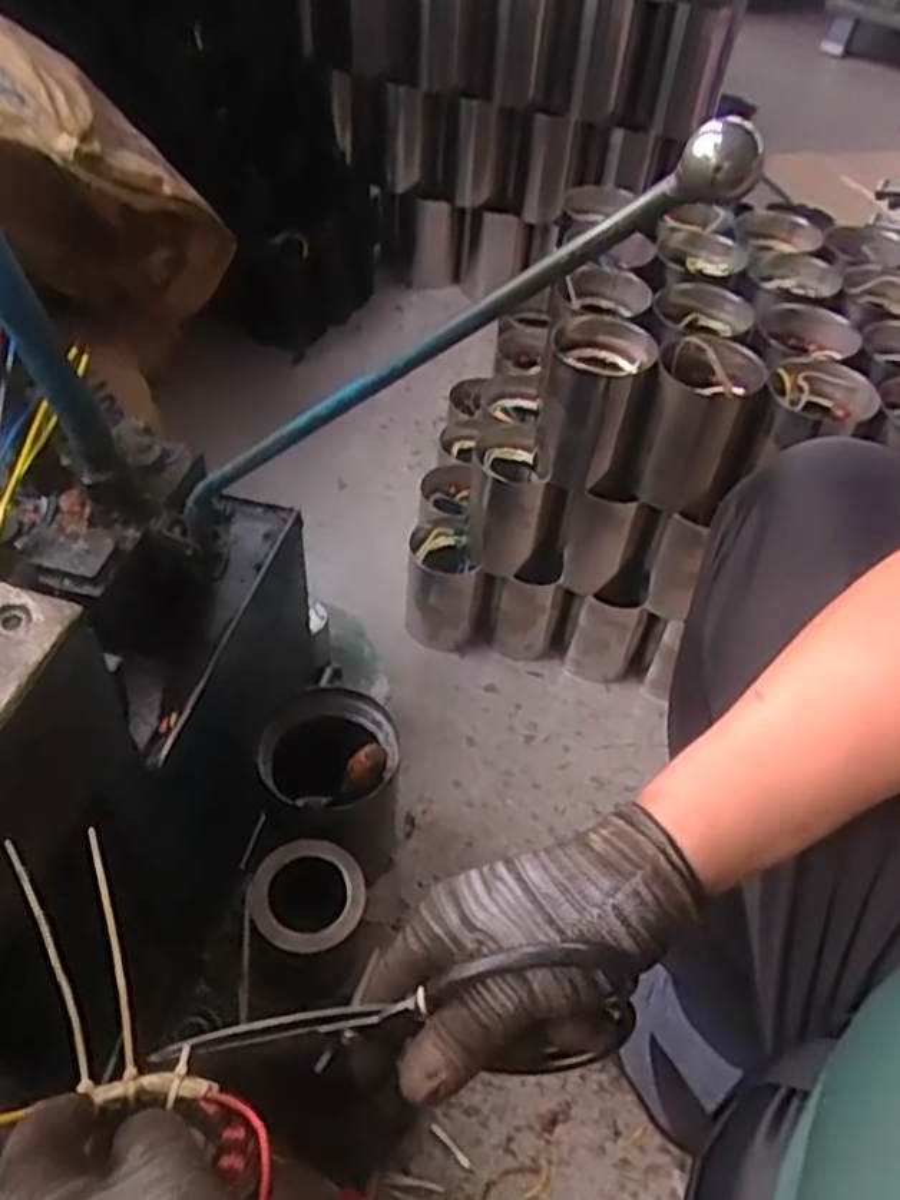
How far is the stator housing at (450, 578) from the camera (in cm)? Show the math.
Opposite edges: (449, 520), (442, 652)
Actual size ≈ 15.0 cm
Apparent size = sqrt((449 - 442)^2 + (652 - 520)^2) = 132 px
Focal length ≈ 880 px
Distance from the camera = focal length * actual size / apparent size = 880 * 15.0 / 132 = 100.0 cm
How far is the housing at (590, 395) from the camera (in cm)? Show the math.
Opposite edges: (606, 315), (579, 493)
Actual size ≈ 16.9 cm
Apparent size = sqrt((606 - 579)^2 + (493 - 315)^2) = 180 px
Distance from the camera = focal length * actual size / apparent size = 880 * 16.9 / 180 = 82.6 cm
